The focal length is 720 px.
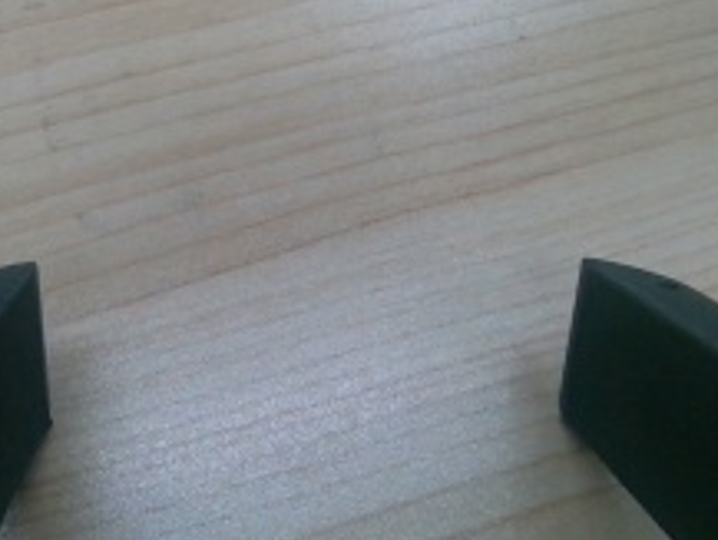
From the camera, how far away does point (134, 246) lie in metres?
0.118

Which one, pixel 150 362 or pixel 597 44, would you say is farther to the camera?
pixel 597 44

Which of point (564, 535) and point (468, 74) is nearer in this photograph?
point (564, 535)

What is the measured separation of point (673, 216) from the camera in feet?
0.450

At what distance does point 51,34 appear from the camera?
13.6 centimetres

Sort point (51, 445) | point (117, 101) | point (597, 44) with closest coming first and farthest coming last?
point (51, 445), point (117, 101), point (597, 44)

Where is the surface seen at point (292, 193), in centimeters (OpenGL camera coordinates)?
(-1.2, 1.3, -12.7)

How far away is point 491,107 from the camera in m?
0.143

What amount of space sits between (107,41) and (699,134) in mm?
115

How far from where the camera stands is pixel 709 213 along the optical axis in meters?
0.139

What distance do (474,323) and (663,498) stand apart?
0.140ft

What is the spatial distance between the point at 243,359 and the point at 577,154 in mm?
73

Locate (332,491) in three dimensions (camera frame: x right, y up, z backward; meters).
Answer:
(-0.004, -0.032, -0.105)

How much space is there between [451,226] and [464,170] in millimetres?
12

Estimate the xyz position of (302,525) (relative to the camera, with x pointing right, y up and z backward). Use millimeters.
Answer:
(-8, -36, -102)

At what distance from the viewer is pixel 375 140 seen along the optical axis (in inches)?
5.33

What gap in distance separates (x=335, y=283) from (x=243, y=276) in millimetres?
15

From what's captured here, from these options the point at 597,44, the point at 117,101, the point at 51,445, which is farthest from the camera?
the point at 597,44

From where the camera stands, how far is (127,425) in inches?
4.10

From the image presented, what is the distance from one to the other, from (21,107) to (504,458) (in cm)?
10.4

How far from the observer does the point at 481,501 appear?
108 millimetres

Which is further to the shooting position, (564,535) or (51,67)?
(51,67)

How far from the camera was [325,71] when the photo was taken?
0.141 meters
